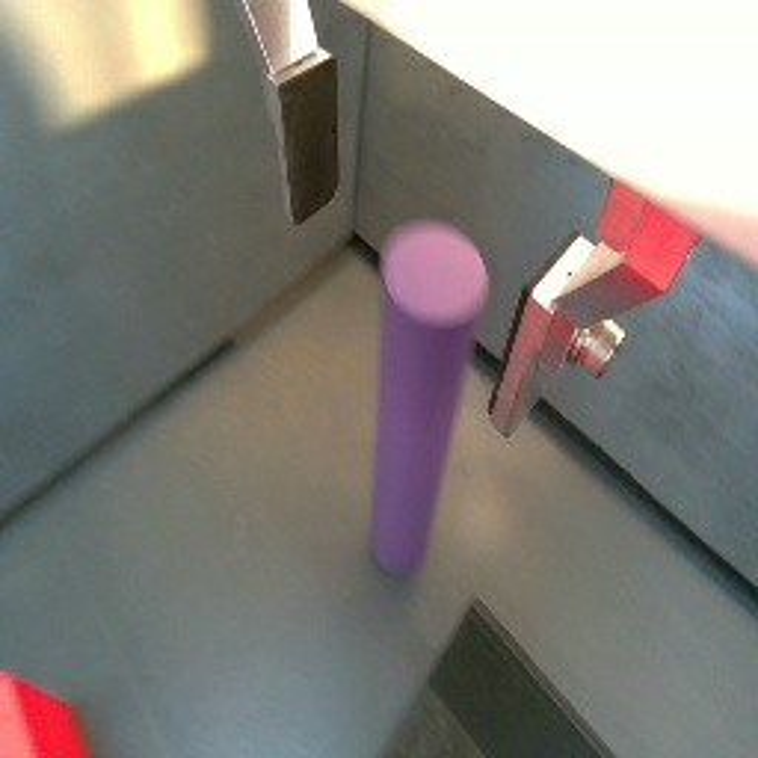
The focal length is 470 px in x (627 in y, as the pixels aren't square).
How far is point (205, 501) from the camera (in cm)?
26.8
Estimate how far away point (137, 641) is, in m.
0.232
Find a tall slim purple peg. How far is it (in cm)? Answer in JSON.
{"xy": [436, 276], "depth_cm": 14.3}
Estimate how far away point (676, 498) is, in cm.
25.9
